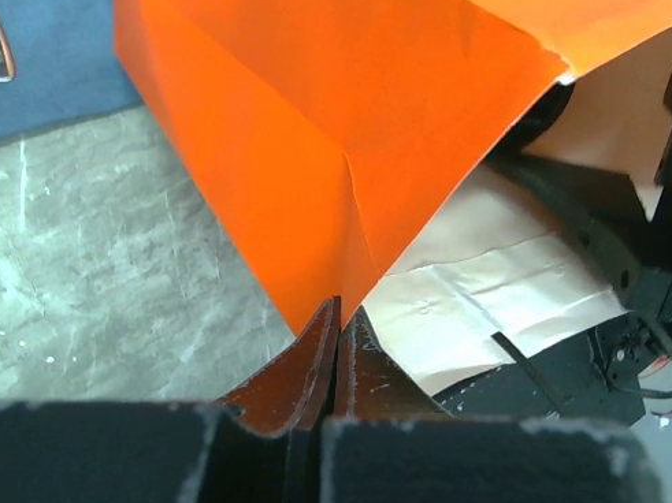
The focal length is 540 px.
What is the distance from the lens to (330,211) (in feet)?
0.47

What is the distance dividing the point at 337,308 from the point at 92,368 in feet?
0.70

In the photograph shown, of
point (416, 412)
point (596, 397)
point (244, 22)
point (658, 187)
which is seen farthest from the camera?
point (596, 397)

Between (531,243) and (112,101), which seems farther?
(112,101)

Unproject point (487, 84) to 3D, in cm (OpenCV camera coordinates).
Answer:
(3.0, -3.3, 10.3)

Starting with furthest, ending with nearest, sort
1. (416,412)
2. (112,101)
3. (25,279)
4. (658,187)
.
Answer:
(112,101), (25,279), (658,187), (416,412)

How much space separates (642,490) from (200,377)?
0.31 metres

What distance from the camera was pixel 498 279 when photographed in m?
0.24

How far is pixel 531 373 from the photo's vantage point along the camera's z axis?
0.43 meters

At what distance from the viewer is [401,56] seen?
4.69 inches

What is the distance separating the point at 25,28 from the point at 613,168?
31.5 centimetres

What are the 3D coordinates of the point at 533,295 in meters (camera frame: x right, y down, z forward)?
(0.089, 0.020, 0.237)

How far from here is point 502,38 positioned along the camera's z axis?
0.10 metres

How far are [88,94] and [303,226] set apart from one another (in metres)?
0.21

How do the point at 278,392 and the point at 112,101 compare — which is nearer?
the point at 278,392

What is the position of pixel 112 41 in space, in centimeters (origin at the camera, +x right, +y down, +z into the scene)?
(-12.6, -11.9, 30.8)

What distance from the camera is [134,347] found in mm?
307

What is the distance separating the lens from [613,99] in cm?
25.4

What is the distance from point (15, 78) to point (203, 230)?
0.409 ft

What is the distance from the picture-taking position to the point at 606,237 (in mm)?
205

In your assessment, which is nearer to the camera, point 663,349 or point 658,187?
point 658,187

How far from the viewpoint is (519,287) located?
0.24 m

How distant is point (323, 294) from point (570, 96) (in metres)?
0.19
